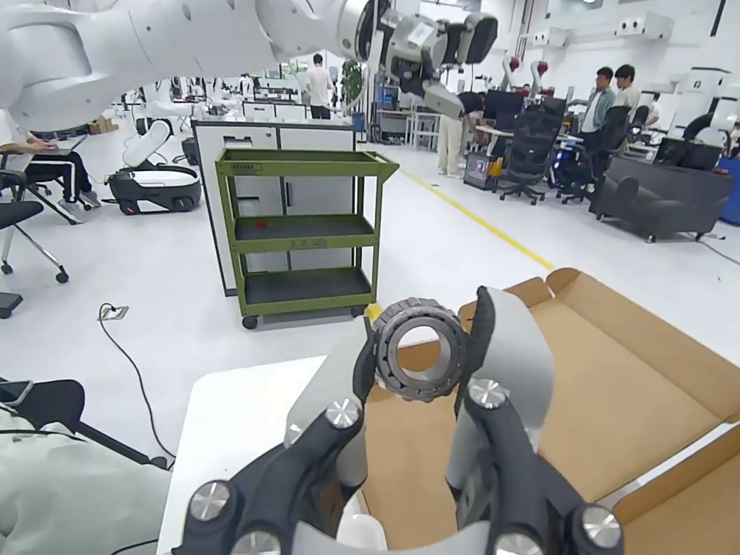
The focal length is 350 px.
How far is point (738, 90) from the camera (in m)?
2.323
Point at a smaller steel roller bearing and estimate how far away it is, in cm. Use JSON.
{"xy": [416, 312], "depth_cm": 12.4}
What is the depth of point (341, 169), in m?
1.336
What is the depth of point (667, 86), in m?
3.036
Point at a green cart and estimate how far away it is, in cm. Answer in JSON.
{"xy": [263, 293], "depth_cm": 164.3}
